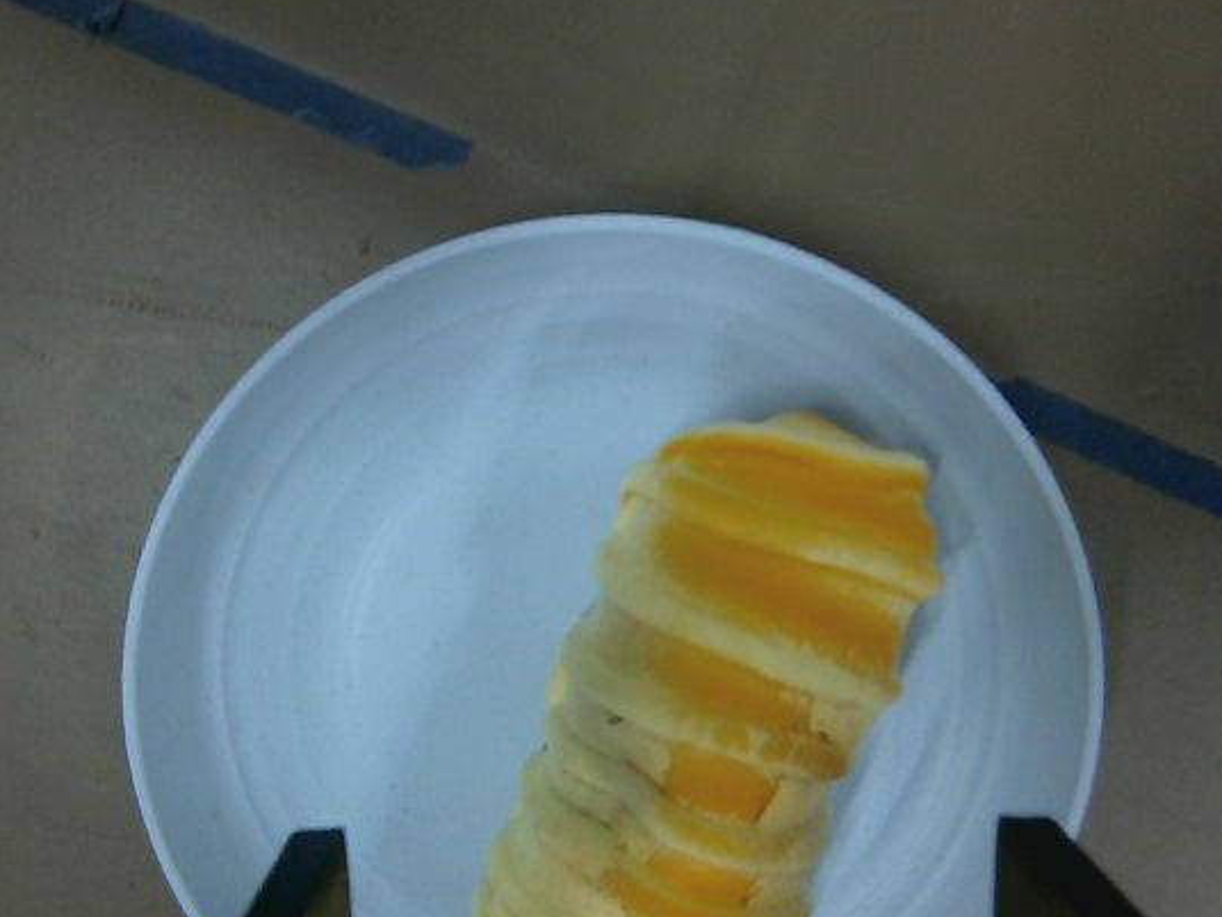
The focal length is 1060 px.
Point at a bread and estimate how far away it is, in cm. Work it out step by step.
Position in the image: (767, 560)
Endpoints: (551, 680), (829, 784)
Span in pixels = sqrt((829 - 551)^2 + (784 - 680)^2) = 297 px
True span ≈ 5.6 cm
Distance from the camera = focal length * true span / span in pixels = 1060 * 5.6 / 297 = 20.0 cm
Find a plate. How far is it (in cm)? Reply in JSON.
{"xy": [381, 525], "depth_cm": 23.1}
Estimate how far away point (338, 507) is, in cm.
22.9
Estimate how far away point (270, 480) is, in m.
0.220
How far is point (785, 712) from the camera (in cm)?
18.8
